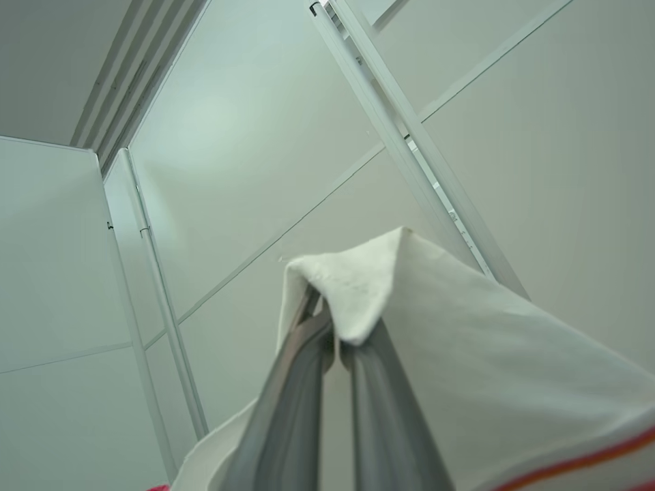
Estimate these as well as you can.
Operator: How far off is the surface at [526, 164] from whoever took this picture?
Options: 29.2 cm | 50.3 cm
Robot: 50.3 cm
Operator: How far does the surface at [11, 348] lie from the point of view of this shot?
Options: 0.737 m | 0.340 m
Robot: 0.737 m
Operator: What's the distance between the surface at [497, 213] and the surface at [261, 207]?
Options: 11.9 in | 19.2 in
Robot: 19.2 in
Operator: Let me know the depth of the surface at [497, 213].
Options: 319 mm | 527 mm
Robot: 527 mm
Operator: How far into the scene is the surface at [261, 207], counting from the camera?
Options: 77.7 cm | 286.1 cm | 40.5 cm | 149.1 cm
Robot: 77.7 cm
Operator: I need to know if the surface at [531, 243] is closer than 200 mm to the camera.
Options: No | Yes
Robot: No
